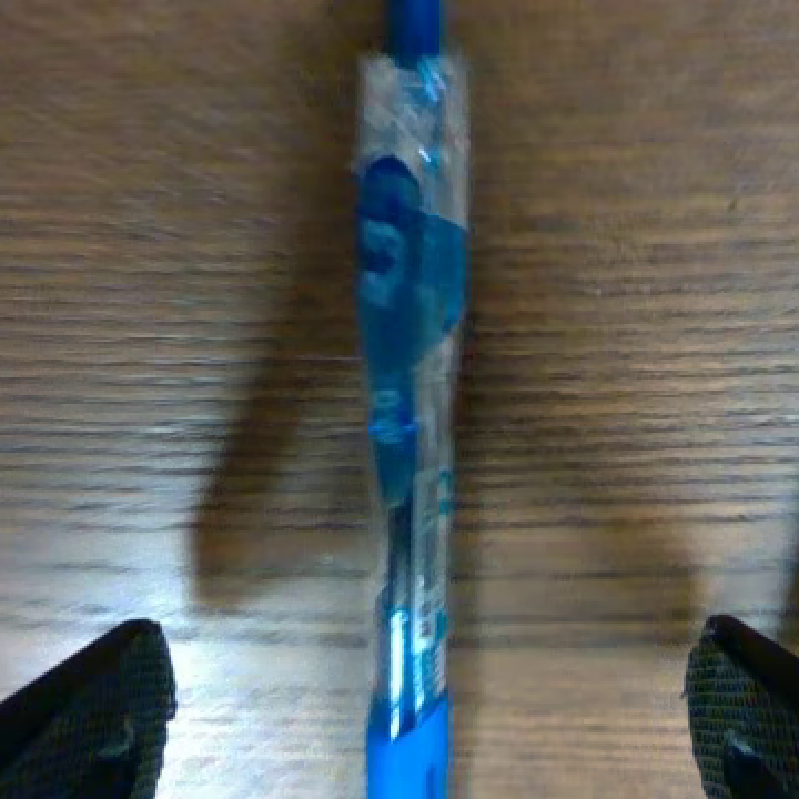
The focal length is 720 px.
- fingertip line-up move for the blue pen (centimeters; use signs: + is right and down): [-0.2, -6.3]
